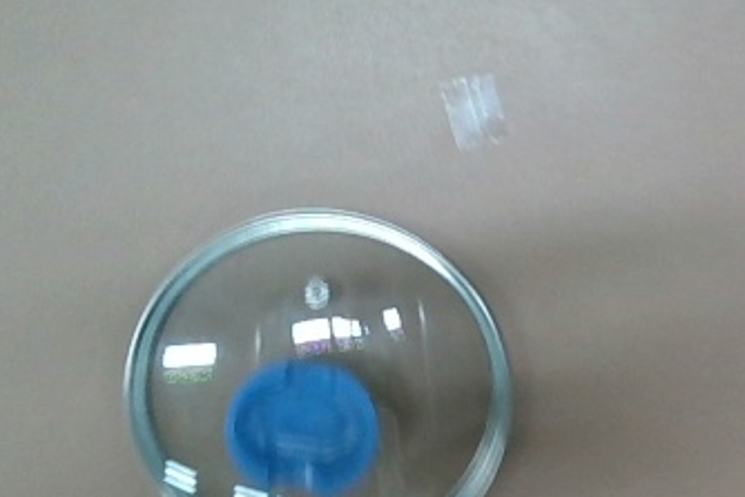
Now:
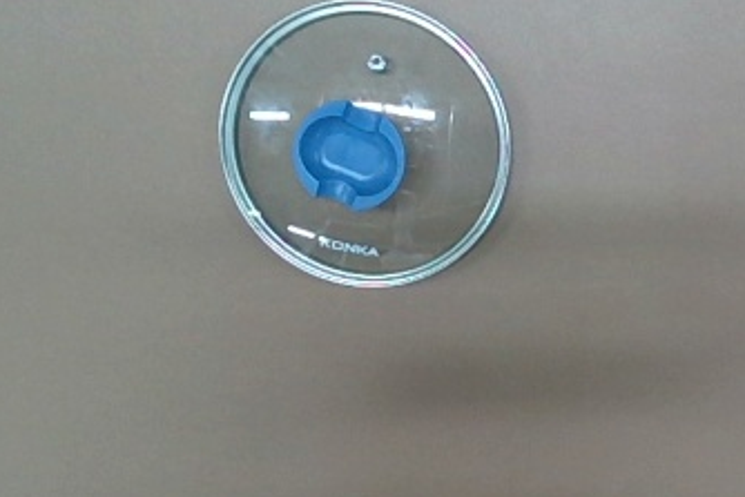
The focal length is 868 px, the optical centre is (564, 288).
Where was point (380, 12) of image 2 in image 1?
[310, 228]
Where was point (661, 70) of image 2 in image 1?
[674, 228]
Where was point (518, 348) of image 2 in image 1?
out of view
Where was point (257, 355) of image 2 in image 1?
out of view
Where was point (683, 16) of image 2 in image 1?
[690, 159]
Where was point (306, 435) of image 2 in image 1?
out of view
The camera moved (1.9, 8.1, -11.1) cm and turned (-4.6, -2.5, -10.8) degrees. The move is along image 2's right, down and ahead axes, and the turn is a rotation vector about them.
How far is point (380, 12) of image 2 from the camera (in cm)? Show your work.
In image 1: (310, 228)
Lens distortion: small
With the camera's turn undone = (310, 228) rotated by (4.6, 2.5, 10.8) degrees = (370, 116)
Parallax in y = 116 − 12 = 104 px
Pixels from centre = 116 − 288 = -172 px
Depth = (focal length × move down − pixels from centre × move ahead) / parallax = (868 × 8.1 − (-172) × (-11.1)) / 104 = (7030.8 − 1909.2) / 104 = 5121.6 / 104 = 49.2 cm
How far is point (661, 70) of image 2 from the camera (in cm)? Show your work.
In image 1: (674, 228)
Lens distortion: small
With the camera's turn undone = (674, 228) rotated by (4.6, 2.5, 10.8) degrees = (730, 183)
Parallax in y = 183 − 70 = 113 px
Pixels from centre = 183 − 288 = -105 px
Depth = (focal length × move down − pixels from centre × move ahead) / parallax = (868 × 8.1 − (-105) × (-11.1)) / 113 = (7030.8 − 1165.5) / 113 = 5865.3 / 113 = 51.9 cm
